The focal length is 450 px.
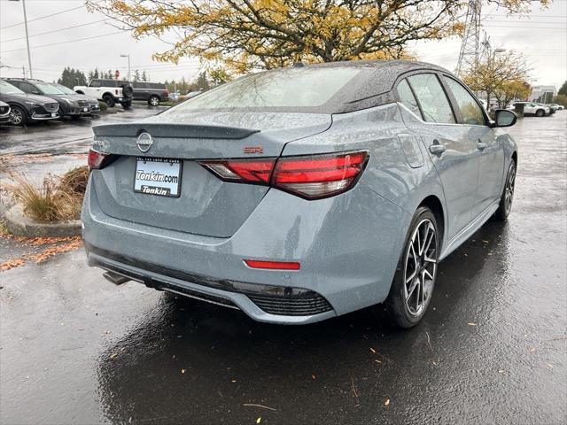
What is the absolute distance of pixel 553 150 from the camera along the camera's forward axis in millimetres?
13414

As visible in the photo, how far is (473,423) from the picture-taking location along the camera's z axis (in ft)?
6.56

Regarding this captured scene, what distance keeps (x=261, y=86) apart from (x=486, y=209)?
252 centimetres

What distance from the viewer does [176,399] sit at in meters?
2.17

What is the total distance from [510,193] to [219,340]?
13.7ft

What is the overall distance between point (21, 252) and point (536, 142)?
1750cm

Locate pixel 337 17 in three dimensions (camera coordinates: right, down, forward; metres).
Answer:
(0.78, -2.83, 6.53)

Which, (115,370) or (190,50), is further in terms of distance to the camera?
(190,50)

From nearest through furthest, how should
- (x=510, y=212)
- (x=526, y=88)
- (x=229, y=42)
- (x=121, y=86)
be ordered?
(x=510, y=212)
(x=229, y=42)
(x=121, y=86)
(x=526, y=88)

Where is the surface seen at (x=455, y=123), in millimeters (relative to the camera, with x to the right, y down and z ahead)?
(1316, -680, 3443)

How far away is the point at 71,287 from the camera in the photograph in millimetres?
3434

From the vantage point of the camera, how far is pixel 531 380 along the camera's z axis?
230 cm

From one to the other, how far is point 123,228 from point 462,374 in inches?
76.6

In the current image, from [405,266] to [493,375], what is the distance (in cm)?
71

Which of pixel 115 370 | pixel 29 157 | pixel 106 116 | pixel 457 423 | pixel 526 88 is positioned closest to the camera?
pixel 457 423

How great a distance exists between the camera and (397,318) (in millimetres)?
2613

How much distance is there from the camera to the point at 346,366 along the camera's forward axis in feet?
7.98

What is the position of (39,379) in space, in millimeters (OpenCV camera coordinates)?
(-1265, 865, 2336)

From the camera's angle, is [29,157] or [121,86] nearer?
[29,157]

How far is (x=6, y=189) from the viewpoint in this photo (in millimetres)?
5090

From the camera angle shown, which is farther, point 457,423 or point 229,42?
point 229,42

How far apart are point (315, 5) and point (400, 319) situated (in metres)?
5.46

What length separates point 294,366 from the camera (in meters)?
2.43
